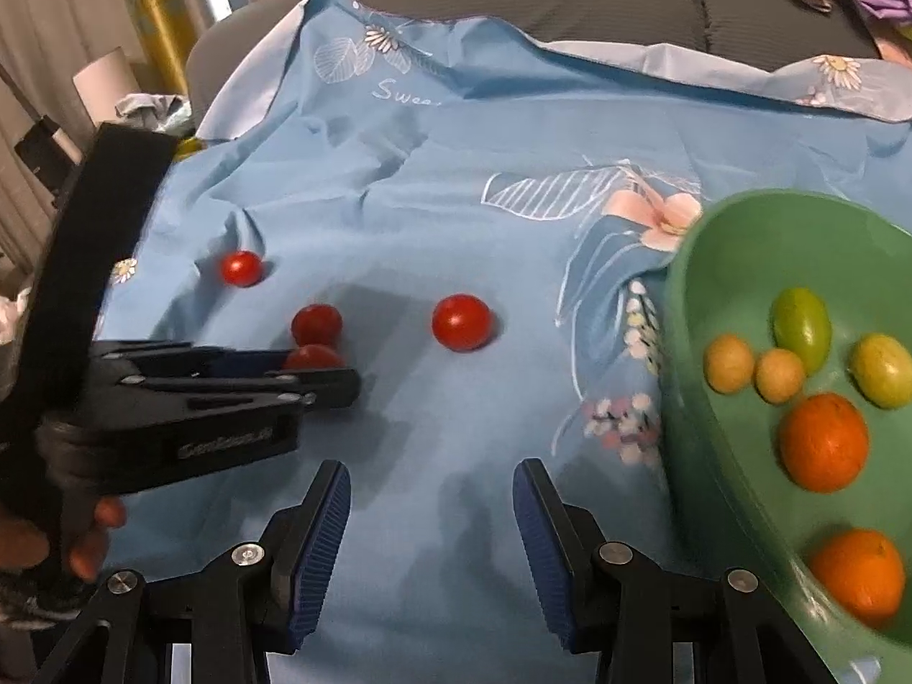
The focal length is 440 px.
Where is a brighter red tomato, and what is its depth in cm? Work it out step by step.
Position in the image: (463, 318)
Edges: (431, 323), (493, 323)
Apparent size = 493 - 431 = 62 px
True size ≈ 3.0 cm
Depth = focal length × true size / apparent size = 440 × 3.0 / 62 = 21.3 cm
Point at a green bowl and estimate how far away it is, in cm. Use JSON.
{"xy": [723, 510], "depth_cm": 9.0}
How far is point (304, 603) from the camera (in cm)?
6.9
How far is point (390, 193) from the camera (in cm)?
28.6
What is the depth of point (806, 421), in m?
0.129
